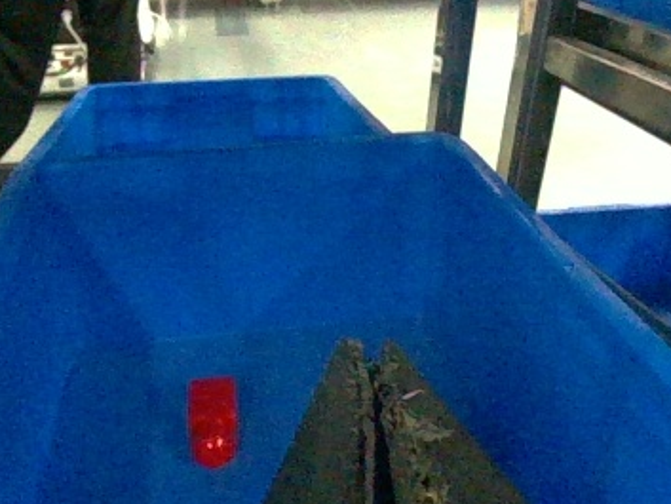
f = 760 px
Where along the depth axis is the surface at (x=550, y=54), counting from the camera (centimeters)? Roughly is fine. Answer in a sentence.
From where the picture was taken, the surface at (x=550, y=54) is about 96 cm away.
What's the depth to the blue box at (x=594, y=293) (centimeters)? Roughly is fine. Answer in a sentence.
The estimated depth of the blue box at (x=594, y=293) from the camera is 39 cm.
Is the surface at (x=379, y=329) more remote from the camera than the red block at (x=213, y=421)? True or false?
True.
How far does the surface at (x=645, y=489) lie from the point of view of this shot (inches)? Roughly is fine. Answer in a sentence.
Looking through the camera, the surface at (x=645, y=489) is about 13 in away.
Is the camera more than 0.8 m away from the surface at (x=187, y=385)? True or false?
False.
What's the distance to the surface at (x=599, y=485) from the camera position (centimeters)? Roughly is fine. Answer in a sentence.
Looking through the camera, the surface at (x=599, y=485) is about 38 cm away.
